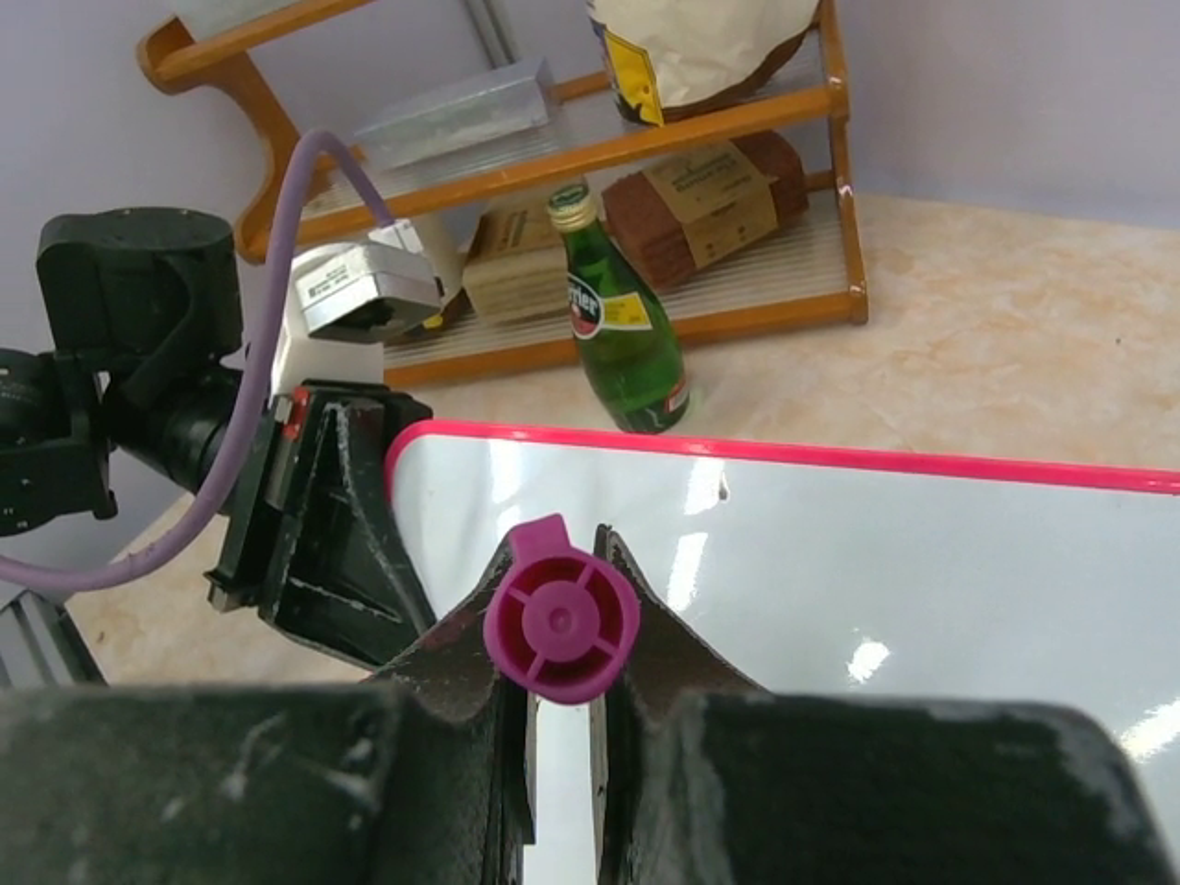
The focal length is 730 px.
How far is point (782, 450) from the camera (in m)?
0.225
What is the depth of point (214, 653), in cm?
54.0
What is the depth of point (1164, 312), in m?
0.454
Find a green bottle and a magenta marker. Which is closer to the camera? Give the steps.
Green bottle: at (629, 349), depth ≈ 47.3 cm
Magenta marker: at (563, 613), depth ≈ 7.7 cm
Compare the depths: 7.7 < 47.3
Answer: magenta marker
